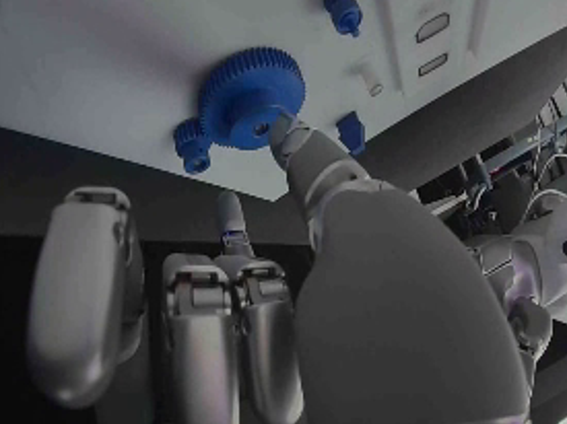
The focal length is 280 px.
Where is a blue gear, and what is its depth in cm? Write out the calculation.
Pixel: (242, 99)
Edge pixels: (209, 137), (289, 57)
Span in the image = √((289 - 209)² + (137 - 57)²) = 113 px
Physical span ≈ 5.5 cm
Distance from the camera = focal length · physical span / span in the image = 280 · 5.5 / 113 = 13.6 cm
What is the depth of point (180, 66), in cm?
11.2
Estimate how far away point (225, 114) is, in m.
0.136
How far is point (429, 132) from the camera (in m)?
0.326
